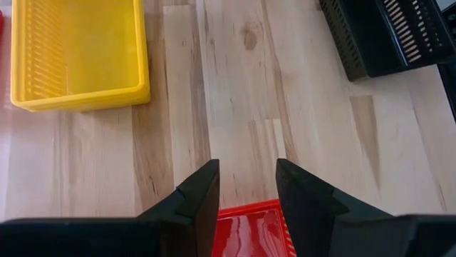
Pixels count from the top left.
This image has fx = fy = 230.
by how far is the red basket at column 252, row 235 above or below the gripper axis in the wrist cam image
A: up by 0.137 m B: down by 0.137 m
B: down by 0.137 m

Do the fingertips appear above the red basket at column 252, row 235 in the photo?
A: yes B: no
A: yes

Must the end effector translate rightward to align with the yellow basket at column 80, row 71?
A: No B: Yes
A: No

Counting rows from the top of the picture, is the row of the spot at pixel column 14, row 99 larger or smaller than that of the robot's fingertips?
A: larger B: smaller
B: smaller

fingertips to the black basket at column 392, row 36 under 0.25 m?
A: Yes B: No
B: No

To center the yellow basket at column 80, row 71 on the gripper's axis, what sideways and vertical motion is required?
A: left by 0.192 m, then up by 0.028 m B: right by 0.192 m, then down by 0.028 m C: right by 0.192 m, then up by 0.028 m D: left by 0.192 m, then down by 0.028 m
A: left by 0.192 m, then up by 0.028 m

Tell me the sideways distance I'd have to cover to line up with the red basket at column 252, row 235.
right by 0.015 m

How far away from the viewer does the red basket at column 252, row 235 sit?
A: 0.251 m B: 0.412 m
A: 0.251 m

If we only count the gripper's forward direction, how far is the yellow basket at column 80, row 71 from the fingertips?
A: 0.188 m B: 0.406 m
A: 0.188 m

